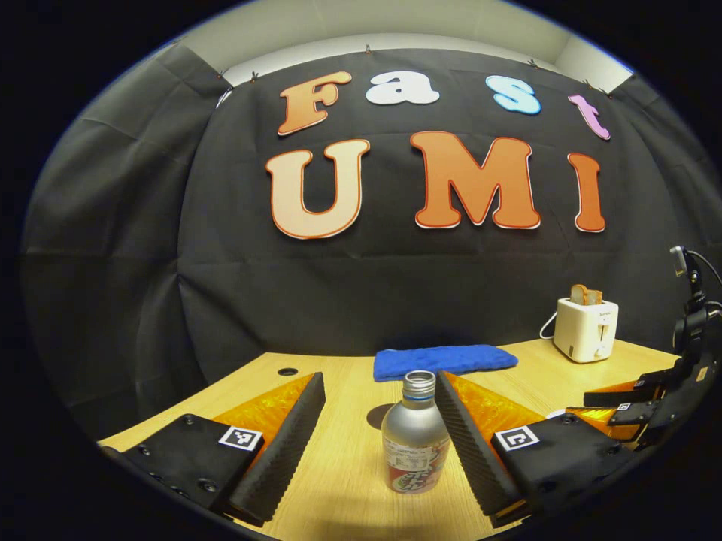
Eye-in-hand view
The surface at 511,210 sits 20.3 inches from the camera.
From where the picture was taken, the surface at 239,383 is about 17.2 inches away.
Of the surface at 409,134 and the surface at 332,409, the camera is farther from the surface at 409,134.
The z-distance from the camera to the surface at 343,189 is 22.4 inches.
